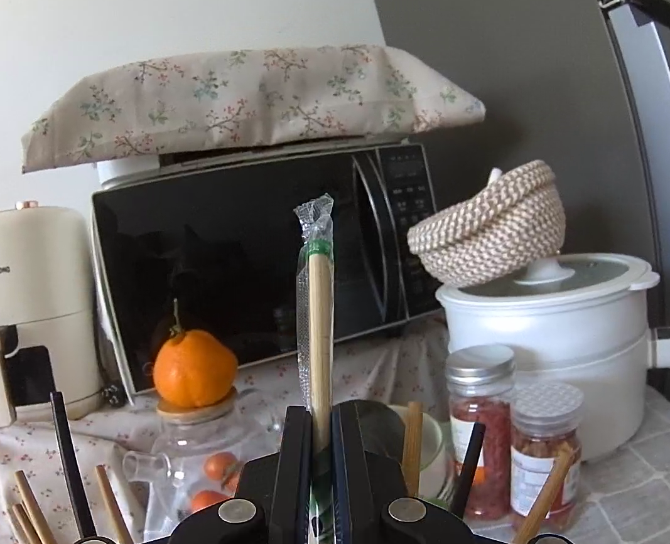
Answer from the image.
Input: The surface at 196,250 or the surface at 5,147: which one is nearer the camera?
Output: the surface at 196,250
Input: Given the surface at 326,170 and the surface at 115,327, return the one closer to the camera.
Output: the surface at 115,327
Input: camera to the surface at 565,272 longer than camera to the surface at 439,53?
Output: no
